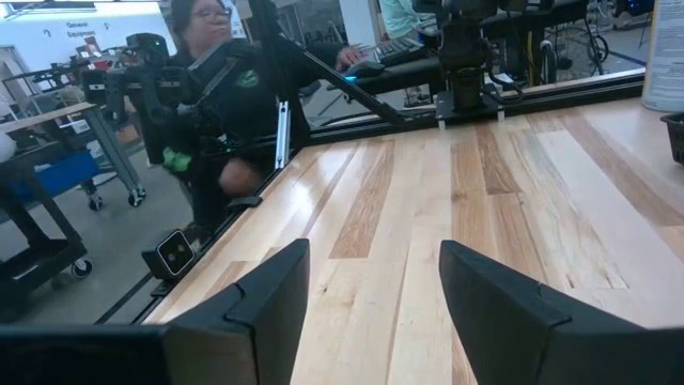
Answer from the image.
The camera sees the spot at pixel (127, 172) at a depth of 2.833 metres.
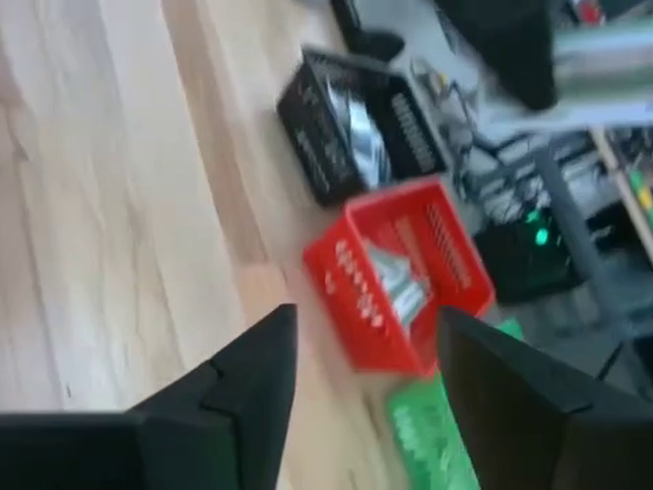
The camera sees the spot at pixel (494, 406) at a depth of 0.078 metres.
